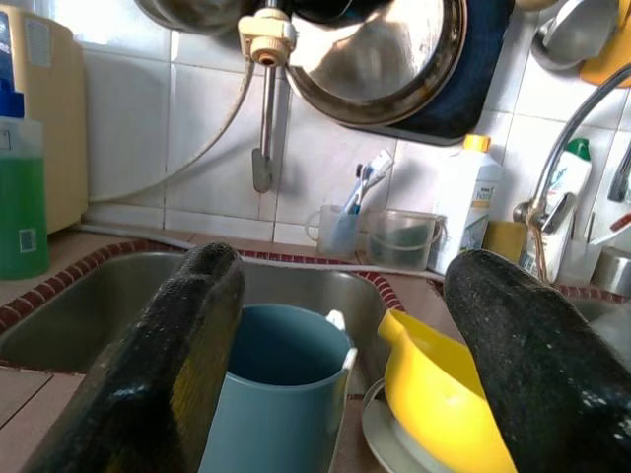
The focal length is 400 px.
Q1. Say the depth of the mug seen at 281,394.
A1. 17.5 cm.

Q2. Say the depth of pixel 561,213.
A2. 64.2 cm.

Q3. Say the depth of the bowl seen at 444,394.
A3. 20.2 cm.

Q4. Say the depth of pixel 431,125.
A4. 63.2 cm.

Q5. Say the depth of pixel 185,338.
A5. 6.1 cm.

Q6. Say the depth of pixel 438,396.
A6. 20.4 cm.

